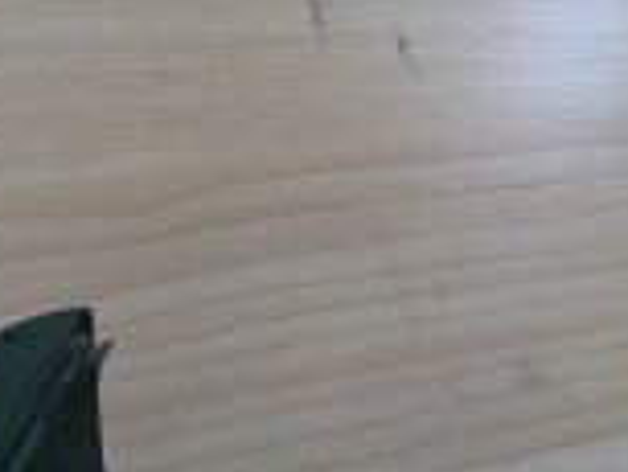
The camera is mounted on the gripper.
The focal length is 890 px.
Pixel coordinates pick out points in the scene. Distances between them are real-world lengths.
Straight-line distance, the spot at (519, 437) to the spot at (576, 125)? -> 4 inches
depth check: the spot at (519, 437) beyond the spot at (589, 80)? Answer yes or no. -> No
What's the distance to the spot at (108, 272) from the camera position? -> 7 inches
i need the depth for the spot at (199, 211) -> 8 inches
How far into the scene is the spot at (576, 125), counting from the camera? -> 9 inches
